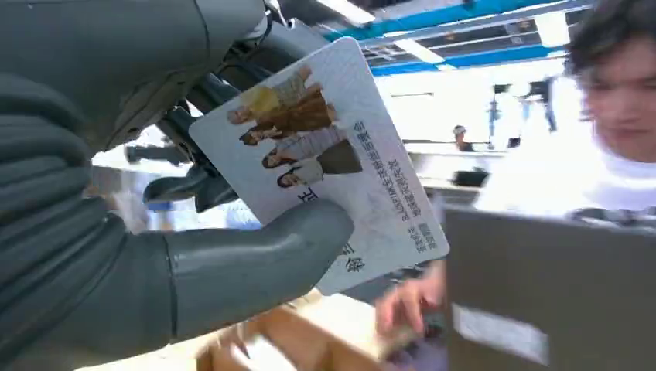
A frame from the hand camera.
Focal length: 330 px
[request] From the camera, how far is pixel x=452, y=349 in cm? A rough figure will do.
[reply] 31 cm
